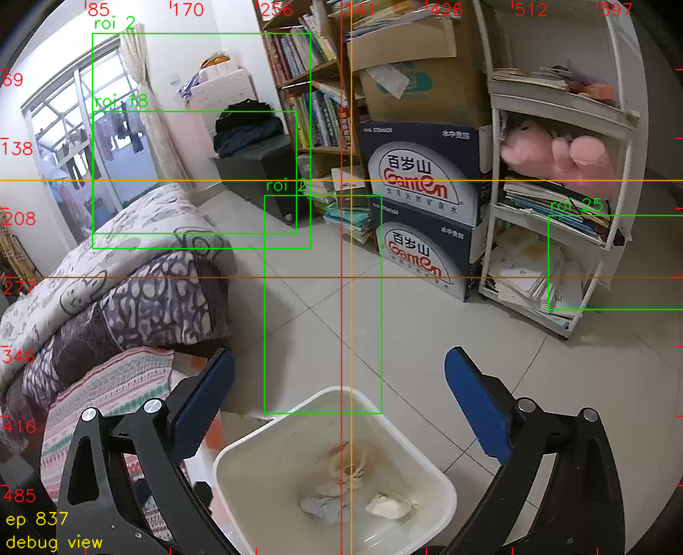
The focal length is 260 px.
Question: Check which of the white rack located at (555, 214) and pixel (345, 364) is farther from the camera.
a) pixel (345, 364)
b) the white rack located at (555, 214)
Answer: a) pixel (345, 364)

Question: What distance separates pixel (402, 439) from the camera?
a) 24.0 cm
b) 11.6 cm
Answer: a) 24.0 cm

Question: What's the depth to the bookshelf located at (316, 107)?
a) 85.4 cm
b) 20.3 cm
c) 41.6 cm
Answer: a) 85.4 cm

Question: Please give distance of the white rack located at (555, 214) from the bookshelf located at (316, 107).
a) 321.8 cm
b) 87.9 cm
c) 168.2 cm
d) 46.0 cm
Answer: b) 87.9 cm

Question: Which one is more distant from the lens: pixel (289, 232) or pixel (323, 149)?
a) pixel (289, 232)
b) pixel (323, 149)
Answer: a) pixel (289, 232)

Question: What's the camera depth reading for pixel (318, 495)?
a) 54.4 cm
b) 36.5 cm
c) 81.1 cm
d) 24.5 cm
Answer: b) 36.5 cm

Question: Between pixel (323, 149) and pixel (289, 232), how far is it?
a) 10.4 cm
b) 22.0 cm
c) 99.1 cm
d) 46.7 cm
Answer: d) 46.7 cm

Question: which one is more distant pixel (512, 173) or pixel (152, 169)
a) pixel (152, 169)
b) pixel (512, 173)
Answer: a) pixel (152, 169)

